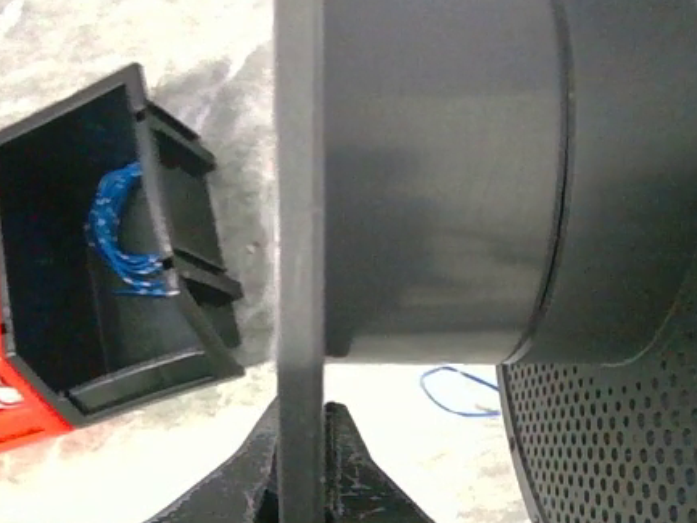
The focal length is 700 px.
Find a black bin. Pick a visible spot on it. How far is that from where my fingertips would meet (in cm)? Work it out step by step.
Where the fingertips would meet: at (315, 411), depth ≈ 14.9 cm
Black bin: at (111, 350), depth ≈ 46.0 cm
Forward = object depth - fingertip depth = 46.0 - 14.9 = 31.1 cm
Right of the fingertips ≈ -14.8 cm
Down from the fingertips ≈ -0.4 cm
Total distance = √(forward² + right² + down²) = √(31.1² + (-14.8)² + (-0.4)²) = 34.4 cm
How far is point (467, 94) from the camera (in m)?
0.10
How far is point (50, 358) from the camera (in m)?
0.41
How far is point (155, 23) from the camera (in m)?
0.49
